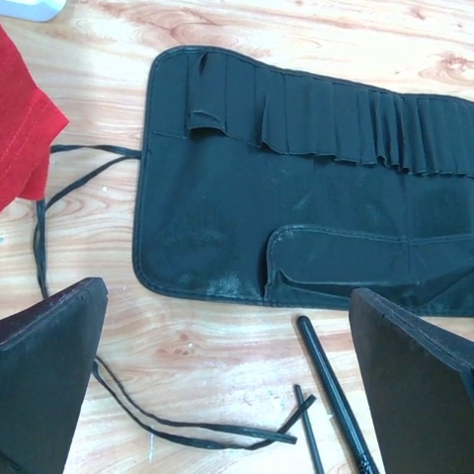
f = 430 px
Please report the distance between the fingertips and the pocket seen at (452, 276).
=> 29.6 centimetres
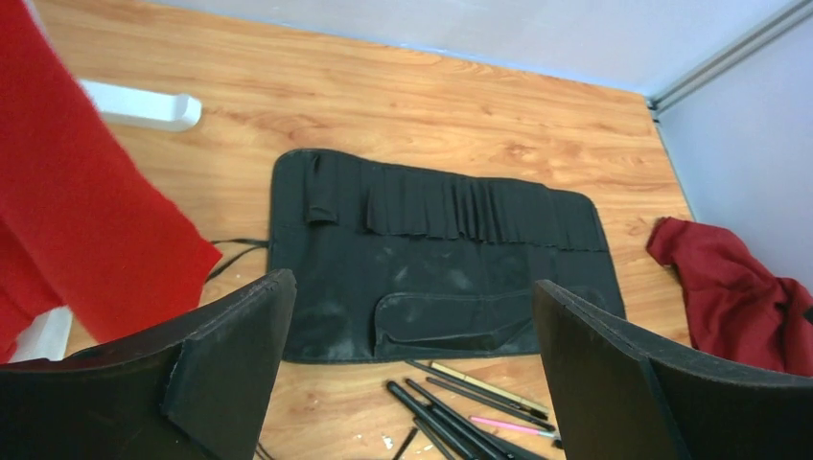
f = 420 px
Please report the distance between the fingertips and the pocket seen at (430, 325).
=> 29.4 centimetres
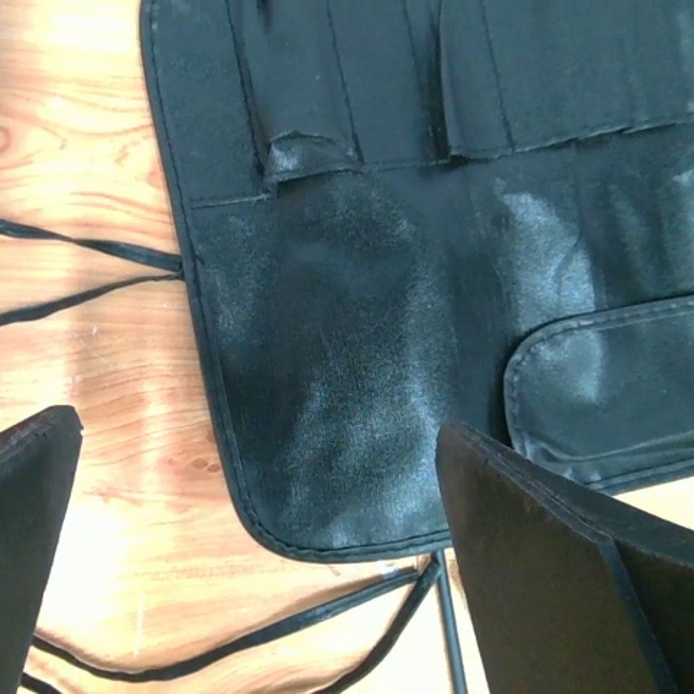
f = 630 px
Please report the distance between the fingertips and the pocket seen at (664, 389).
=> 17.6 centimetres
